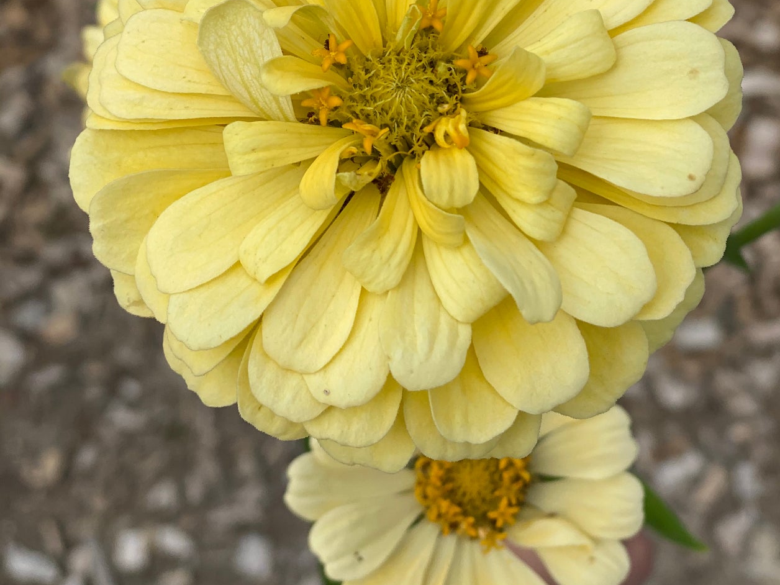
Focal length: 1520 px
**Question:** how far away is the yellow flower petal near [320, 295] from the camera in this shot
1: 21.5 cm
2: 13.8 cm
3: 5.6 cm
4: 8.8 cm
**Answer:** 1

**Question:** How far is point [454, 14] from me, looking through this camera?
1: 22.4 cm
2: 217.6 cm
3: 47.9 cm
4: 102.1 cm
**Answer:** 1

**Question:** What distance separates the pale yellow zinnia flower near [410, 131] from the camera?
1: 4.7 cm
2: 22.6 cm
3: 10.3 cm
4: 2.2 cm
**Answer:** 2

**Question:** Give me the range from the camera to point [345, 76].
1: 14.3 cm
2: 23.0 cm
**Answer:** 2

